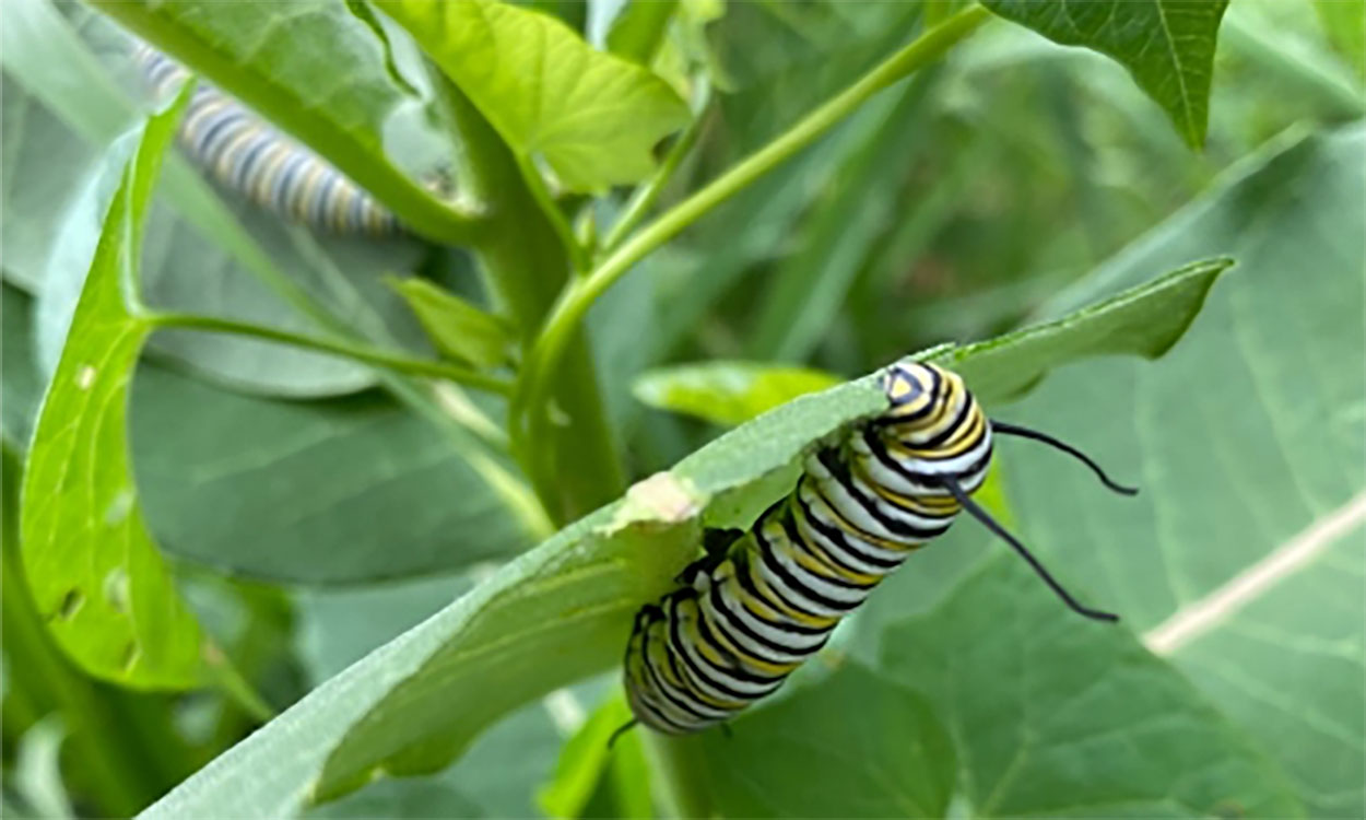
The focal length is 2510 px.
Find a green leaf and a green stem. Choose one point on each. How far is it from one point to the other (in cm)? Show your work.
Green leaf: pixel (98, 482), depth ≈ 22.3 cm
Green stem: pixel (338, 350), depth ≈ 23.2 cm
Difference in the image plane ≈ 2.3 cm
Depth difference = 23.2 - 22.3 = 0.9 cm
Distance = √(difference in the image plane² + depth difference²) = √(2.3² + 0.9²) = 2.5 cm
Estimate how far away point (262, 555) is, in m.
0.30
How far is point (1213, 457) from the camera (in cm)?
29.0
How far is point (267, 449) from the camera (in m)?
0.30
